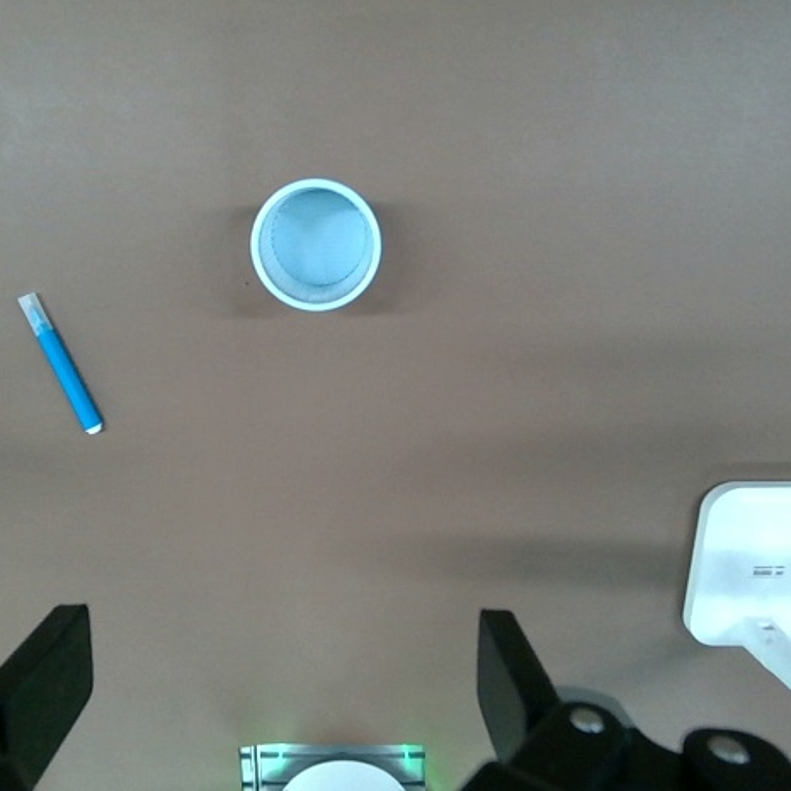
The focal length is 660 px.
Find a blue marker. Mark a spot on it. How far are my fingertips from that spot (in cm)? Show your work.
Where the fingertips would meet: pixel (292, 625), depth ≈ 16.4 cm
Blue marker: pixel (50, 341), depth ≈ 57.0 cm
Ahead = object depth - fingertip depth = 57.0 - 16.4 = 40.6 cm
Right of the fingertips ≈ -23.7 cm
Down from the fingertips ≈ -9.8 cm
Straight-line distance = √(ahead² + right² + down²) = √(40.6² + (-23.7)² + (-9.8)²) = 48.0 cm
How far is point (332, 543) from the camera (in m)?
0.626
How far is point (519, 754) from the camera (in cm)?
9.8
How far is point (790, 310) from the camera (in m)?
0.561
